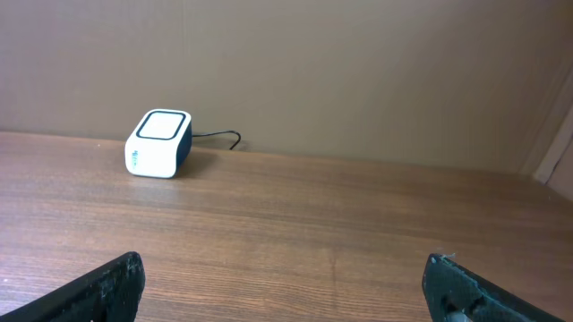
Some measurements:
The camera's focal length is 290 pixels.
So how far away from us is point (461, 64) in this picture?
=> 566 mm.
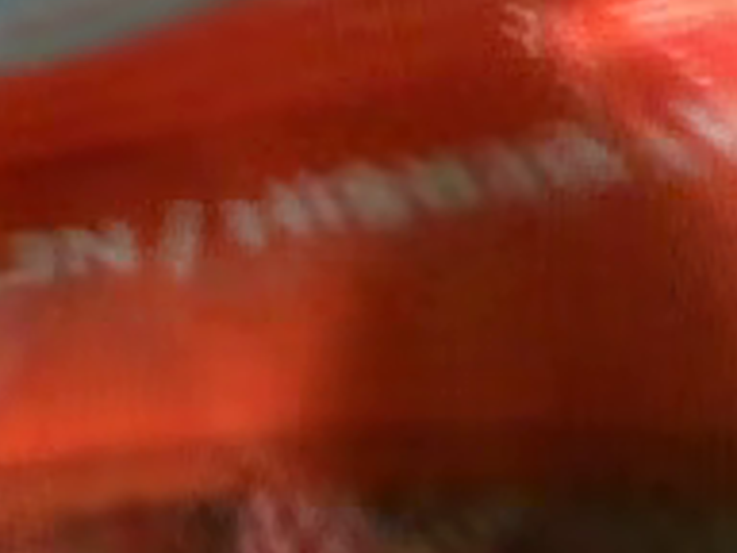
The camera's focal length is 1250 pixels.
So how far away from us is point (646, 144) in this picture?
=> 84 mm.
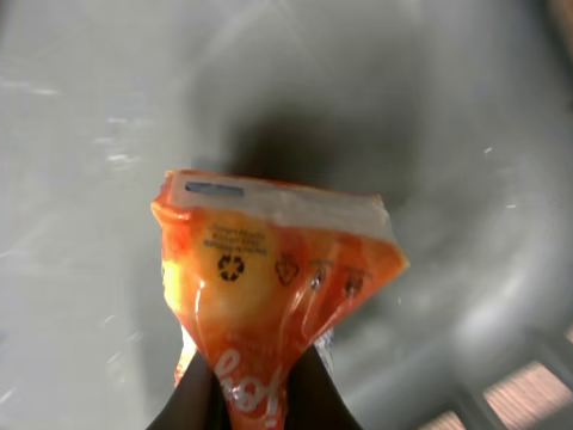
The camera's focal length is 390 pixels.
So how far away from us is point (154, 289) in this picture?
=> 121 mm.
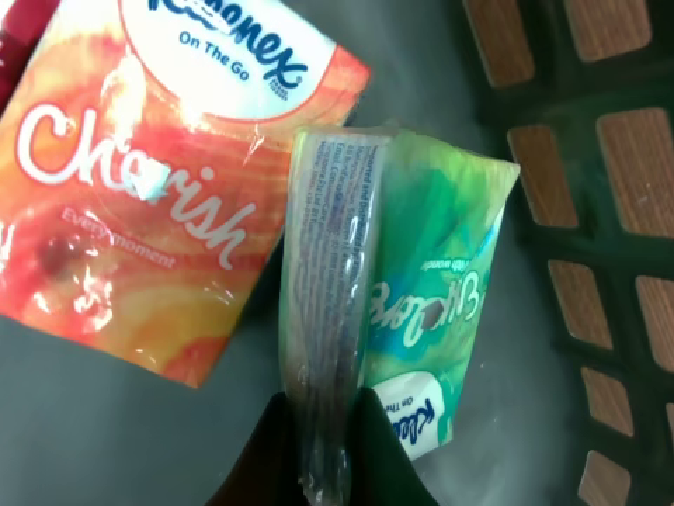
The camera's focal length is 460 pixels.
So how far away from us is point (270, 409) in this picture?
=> 82 mm.
